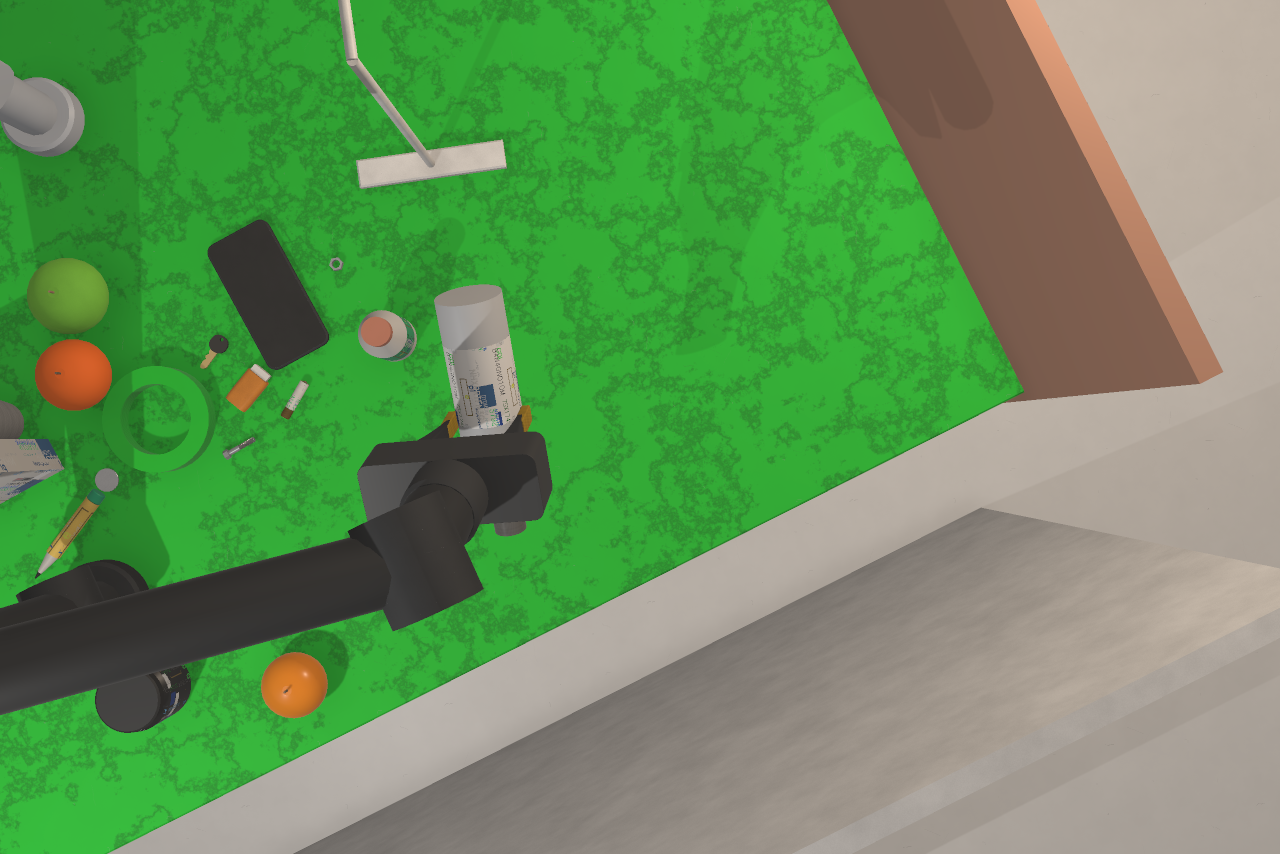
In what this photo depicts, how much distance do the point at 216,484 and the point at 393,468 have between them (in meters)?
0.476

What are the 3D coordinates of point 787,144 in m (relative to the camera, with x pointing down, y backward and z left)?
(-0.308, -1.507, -0.161)

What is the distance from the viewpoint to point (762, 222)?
1.507 m

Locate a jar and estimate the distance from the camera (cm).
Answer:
(143, 700), 140.7 cm

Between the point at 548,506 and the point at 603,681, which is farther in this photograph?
the point at 603,681

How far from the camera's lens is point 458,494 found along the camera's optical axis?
3.485 ft

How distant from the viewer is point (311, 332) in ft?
4.913

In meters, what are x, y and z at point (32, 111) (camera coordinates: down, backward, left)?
(-0.323, -1.419, 0.623)

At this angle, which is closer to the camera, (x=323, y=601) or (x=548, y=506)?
(x=323, y=601)

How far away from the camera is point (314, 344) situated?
149.7cm

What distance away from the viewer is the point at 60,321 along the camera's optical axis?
144.2 cm

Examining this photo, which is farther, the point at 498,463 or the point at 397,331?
the point at 397,331

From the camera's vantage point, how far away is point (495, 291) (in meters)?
1.215

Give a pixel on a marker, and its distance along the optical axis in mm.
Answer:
[71,529], 1488 mm

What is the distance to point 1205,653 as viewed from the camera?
3.387 feet

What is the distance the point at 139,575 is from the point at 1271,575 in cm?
111.7

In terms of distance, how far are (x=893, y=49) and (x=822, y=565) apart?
94.4 cm

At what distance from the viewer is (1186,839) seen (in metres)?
2.105

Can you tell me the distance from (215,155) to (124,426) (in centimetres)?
31.0
